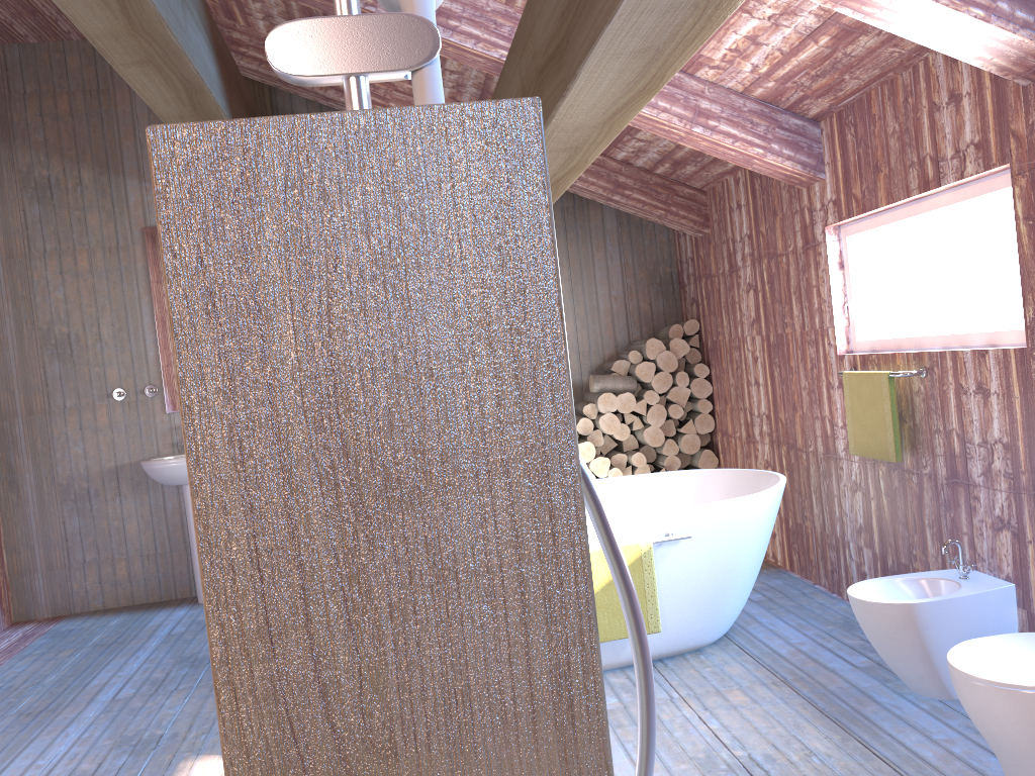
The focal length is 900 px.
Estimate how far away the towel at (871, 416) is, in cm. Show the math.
Edges: (867, 371), (875, 459)
Actual span ~ 36.2 cm
Apparent span = sqrt((875 - 867)**2 + (459 - 371)**2) = 88 px
Distance = focal length * actual span / apparent span = 900 * 36.2 / 88 = 370.2 cm
